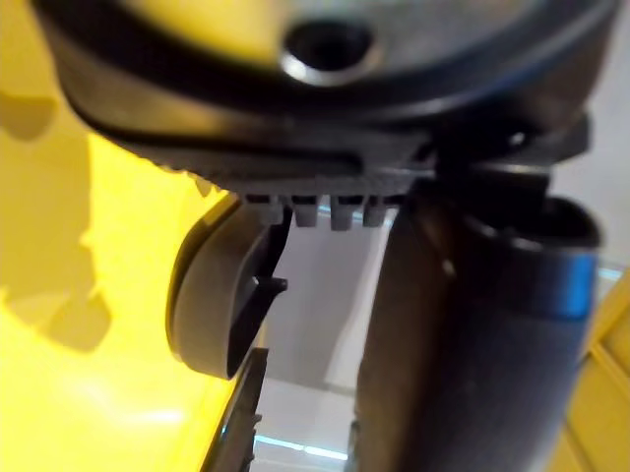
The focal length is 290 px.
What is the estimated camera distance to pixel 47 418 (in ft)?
0.393

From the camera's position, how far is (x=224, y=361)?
0.194 meters

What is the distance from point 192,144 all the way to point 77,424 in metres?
0.165

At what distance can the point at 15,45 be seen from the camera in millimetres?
79

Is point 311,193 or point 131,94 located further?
point 311,193

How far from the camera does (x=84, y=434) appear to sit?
0.478ft

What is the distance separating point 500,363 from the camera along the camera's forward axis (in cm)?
4.3

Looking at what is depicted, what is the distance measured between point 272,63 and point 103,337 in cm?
16.1

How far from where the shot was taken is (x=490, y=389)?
0.044m

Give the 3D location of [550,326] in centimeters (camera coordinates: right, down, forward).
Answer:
(3.0, 1.0, 4.0)

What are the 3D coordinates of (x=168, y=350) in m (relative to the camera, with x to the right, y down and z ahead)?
(-0.117, 0.072, 0.217)

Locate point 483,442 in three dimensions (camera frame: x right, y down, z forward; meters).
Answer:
(0.025, 0.030, 0.047)

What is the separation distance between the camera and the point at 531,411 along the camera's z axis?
0.143ft

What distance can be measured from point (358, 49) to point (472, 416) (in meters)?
0.057

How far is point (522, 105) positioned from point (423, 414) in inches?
2.03

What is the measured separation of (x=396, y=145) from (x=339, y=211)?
4.7 centimetres

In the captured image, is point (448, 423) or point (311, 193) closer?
point (448, 423)

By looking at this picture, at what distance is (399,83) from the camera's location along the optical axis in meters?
0.041

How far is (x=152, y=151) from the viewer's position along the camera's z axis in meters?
0.055

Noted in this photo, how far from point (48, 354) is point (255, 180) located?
4.74 inches

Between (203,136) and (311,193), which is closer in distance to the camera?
(203,136)
